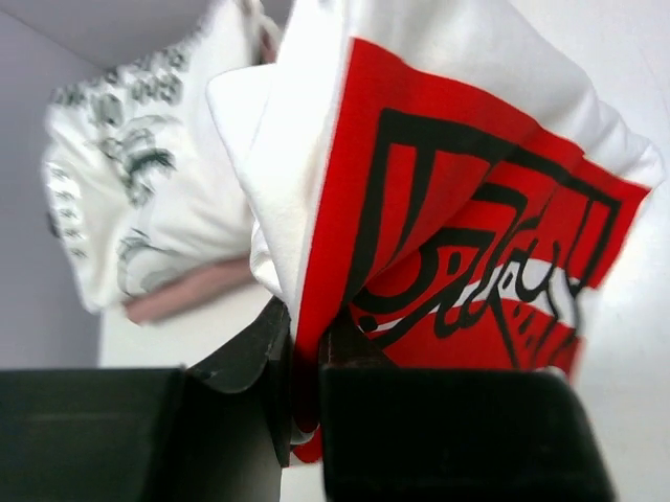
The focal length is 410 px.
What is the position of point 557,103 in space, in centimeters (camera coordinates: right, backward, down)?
(9.1, -16.1, -6.0)

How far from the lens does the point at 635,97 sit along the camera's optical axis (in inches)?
11.40

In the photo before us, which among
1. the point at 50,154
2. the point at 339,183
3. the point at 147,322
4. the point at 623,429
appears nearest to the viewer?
the point at 339,183

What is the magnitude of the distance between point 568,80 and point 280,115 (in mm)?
117

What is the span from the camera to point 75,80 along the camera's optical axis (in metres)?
0.49

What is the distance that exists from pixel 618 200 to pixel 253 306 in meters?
0.30

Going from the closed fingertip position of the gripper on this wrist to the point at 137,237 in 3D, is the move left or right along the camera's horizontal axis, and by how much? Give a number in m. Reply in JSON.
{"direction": "left", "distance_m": 0.147}

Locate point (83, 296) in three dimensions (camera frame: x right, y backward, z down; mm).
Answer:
(-231, -387, 39)

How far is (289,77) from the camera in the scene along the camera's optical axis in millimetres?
123

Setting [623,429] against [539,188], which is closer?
[539,188]

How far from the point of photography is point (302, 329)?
0.339 feet

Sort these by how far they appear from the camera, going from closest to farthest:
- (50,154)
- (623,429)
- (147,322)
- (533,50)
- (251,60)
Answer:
(533,50)
(623,429)
(251,60)
(50,154)
(147,322)

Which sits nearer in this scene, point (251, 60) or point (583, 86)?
point (583, 86)

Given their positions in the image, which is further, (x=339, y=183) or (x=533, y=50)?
(x=533, y=50)

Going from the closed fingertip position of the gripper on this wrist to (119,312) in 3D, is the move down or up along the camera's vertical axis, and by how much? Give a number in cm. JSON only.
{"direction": "down", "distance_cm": 4.7}

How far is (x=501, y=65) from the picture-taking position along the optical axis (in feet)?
0.47

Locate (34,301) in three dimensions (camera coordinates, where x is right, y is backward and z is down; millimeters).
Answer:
(-322, -447, 51)

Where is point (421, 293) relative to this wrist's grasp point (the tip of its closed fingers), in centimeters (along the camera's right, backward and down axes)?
(4.1, -0.8, -0.2)

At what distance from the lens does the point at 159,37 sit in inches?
17.58

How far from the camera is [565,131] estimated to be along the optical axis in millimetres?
174

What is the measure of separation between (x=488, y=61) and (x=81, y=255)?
1.231 feet

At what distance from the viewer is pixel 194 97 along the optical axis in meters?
0.35

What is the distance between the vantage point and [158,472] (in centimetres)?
3.4

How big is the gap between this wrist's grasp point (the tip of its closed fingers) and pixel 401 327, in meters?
0.04

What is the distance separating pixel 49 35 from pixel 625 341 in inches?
24.77

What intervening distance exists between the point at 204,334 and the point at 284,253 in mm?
319

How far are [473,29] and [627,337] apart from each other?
248 millimetres
